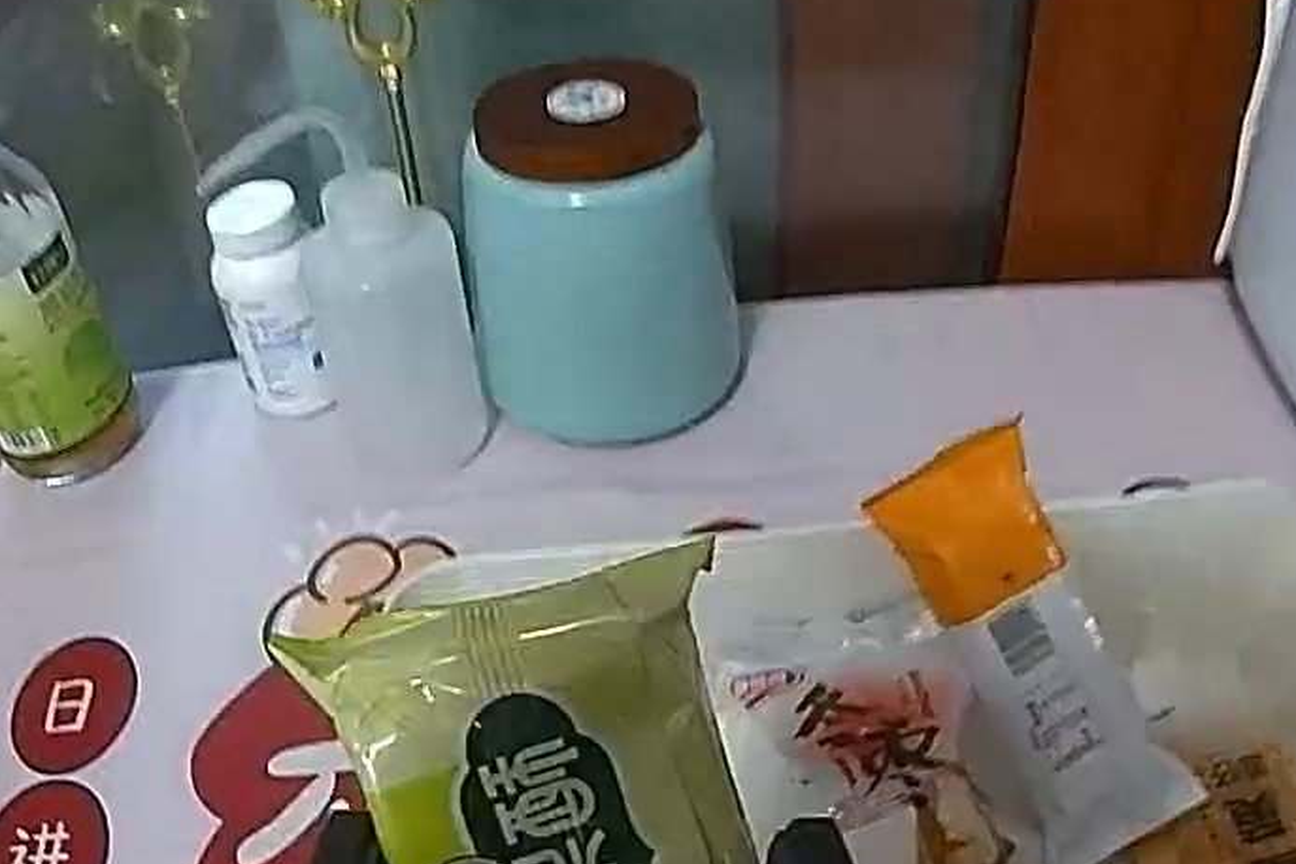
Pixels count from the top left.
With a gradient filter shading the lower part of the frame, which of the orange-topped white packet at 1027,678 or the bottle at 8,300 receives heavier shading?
the orange-topped white packet
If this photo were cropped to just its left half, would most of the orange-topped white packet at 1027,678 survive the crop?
no
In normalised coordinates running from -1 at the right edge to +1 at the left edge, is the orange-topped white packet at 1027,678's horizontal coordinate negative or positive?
negative
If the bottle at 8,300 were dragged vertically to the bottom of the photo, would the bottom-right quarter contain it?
no
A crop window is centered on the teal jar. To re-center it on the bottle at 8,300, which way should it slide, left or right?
left
